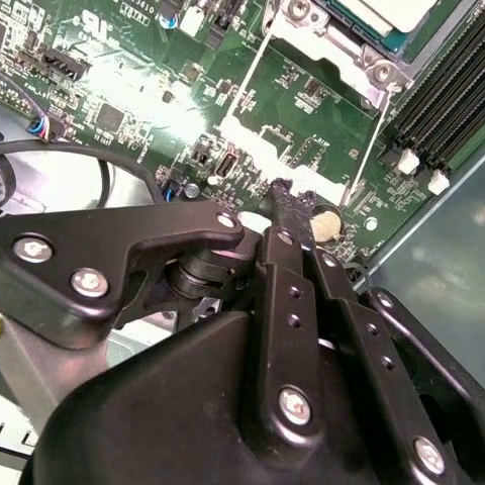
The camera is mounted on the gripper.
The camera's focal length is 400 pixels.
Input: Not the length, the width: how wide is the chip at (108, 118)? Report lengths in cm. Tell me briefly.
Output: 1 cm or so.
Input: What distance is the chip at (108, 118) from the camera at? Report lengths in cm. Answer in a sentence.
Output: That's 19 cm.
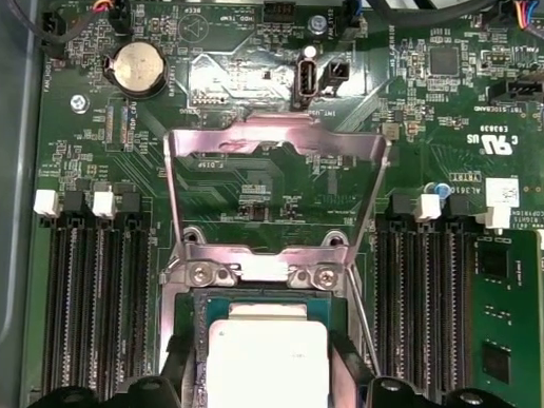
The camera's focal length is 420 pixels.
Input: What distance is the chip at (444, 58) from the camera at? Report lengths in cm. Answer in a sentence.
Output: That's 17 cm.
